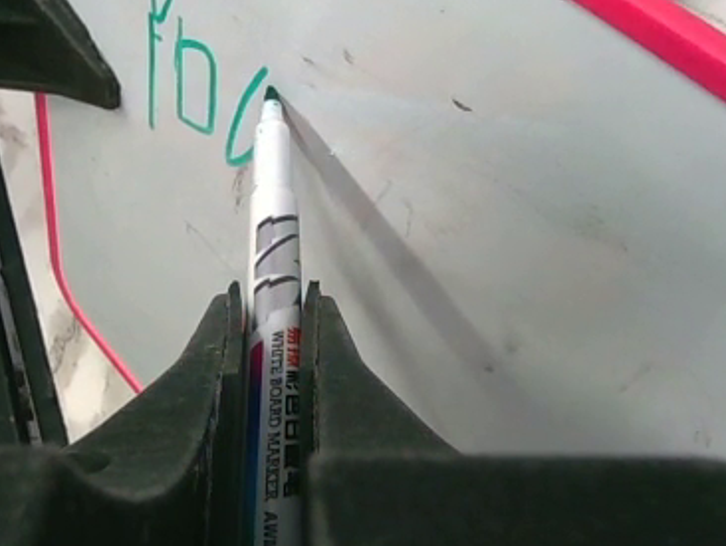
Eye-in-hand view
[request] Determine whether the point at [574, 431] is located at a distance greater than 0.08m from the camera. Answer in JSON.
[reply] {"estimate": true}
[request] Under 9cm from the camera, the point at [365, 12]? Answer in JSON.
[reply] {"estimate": false}
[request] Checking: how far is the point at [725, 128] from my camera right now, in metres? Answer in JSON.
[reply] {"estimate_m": 0.111}
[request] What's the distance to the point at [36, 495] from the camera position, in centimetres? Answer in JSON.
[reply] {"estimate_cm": 3.5}
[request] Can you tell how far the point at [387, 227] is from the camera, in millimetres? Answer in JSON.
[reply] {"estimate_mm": 171}
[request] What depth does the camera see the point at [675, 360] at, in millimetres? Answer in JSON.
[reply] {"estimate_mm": 136}
